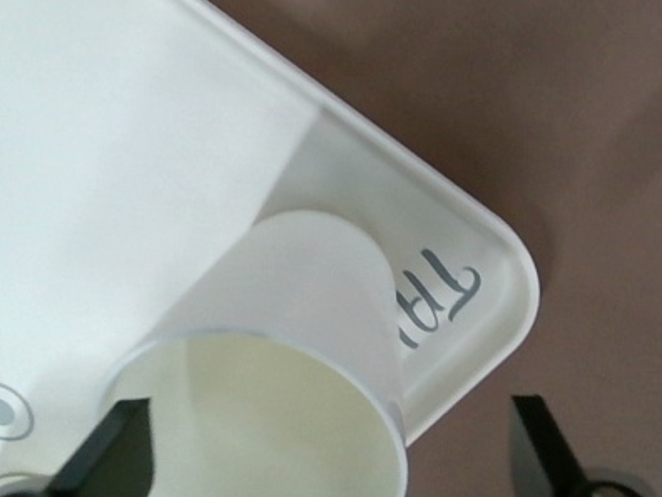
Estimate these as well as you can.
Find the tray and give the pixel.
(52, 104)
